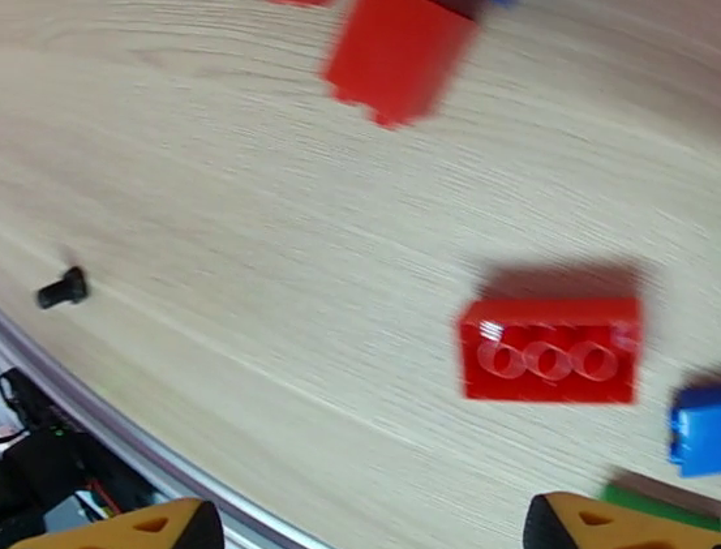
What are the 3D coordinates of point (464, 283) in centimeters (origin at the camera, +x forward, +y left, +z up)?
(20.2, -3.9, -0.3)

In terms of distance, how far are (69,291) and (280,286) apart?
0.162 meters

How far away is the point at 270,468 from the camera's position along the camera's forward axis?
0.946 ft

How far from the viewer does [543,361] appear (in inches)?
6.88

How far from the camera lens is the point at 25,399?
41.4 centimetres

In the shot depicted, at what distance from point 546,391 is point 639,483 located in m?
0.071

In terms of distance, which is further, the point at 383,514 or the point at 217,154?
the point at 383,514

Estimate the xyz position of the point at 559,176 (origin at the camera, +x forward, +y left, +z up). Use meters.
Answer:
(0.173, -0.067, 0.032)

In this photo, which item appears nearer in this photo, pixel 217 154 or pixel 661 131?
pixel 661 131

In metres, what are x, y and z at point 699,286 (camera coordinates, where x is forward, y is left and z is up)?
(0.161, -0.116, -0.005)

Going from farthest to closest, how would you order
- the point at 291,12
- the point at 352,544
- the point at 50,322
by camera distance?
the point at 50,322 → the point at 352,544 → the point at 291,12

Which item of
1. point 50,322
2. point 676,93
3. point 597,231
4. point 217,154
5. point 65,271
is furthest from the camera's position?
point 50,322

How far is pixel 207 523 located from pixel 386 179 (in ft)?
0.476

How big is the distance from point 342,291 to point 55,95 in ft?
0.718

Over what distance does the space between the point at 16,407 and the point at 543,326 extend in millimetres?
467

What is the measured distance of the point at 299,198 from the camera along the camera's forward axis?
0.223 m

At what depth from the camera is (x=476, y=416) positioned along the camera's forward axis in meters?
0.217

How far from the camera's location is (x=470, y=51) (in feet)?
0.566

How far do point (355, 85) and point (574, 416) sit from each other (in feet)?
0.480

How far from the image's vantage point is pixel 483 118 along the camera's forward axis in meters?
0.179

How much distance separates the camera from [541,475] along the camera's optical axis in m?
0.212

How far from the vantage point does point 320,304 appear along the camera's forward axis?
0.235 metres
